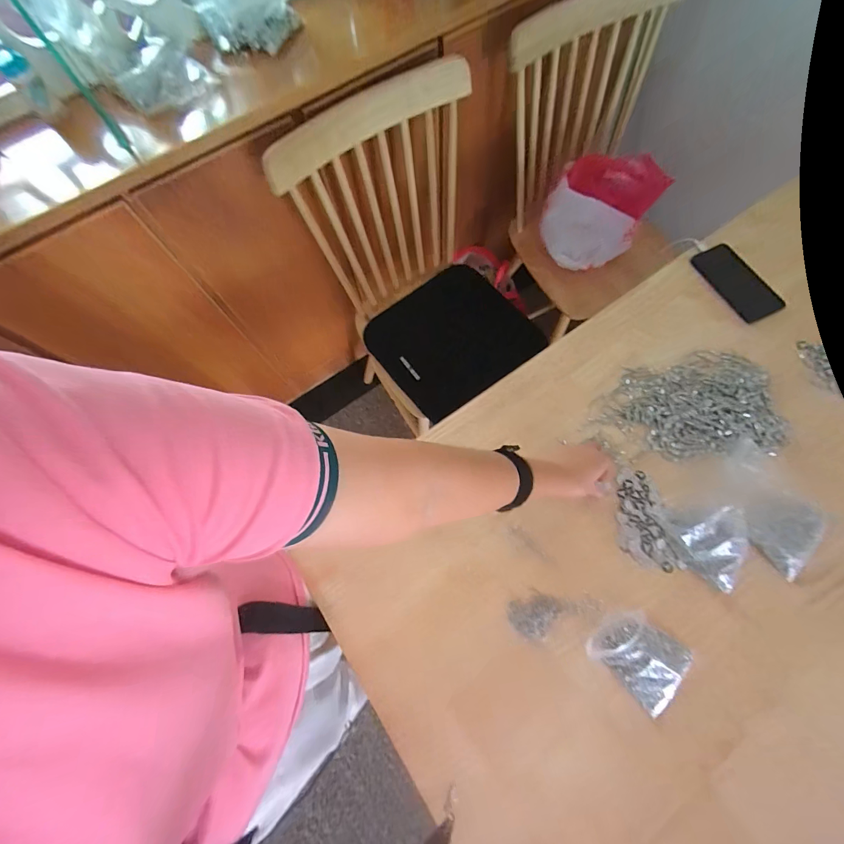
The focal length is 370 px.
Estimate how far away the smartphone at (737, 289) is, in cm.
62.7
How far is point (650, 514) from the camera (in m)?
0.51
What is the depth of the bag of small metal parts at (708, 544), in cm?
47.0
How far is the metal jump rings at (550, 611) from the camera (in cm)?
48.3
